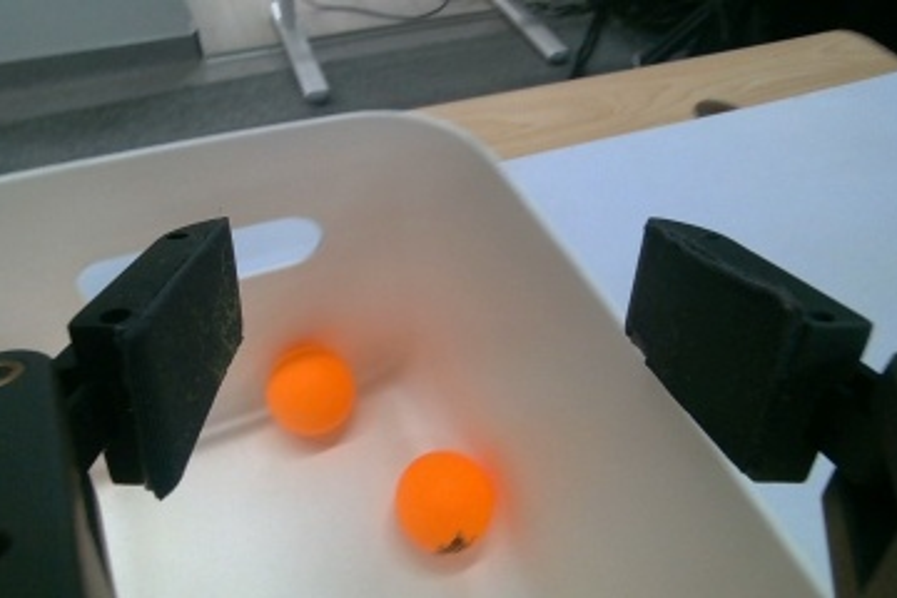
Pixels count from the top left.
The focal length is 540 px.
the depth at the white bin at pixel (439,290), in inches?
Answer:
~8.5 inches.
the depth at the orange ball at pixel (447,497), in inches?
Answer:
~8.5 inches.
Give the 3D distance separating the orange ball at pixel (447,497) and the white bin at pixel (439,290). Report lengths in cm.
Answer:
~8.2 centimetres.
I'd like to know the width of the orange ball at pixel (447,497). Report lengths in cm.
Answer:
~4.0 centimetres.
